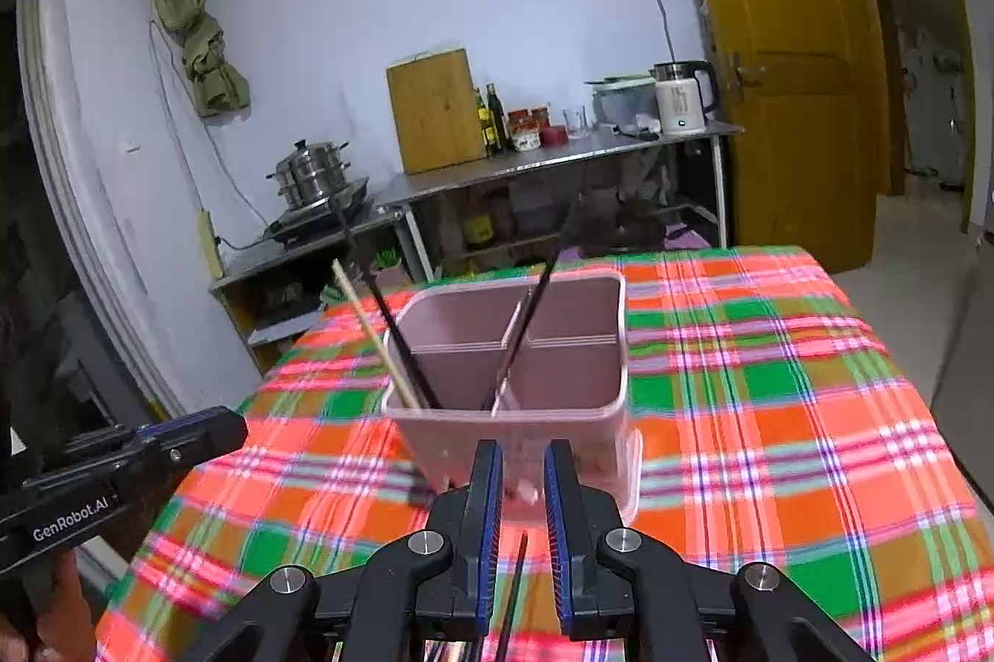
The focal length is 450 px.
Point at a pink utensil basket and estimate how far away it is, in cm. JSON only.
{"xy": [565, 386], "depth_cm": 27.3}
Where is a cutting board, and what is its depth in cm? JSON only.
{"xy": [434, 106], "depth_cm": 148.1}
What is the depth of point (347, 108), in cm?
148.4
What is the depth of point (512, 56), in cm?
144.9
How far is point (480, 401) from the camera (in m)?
0.297
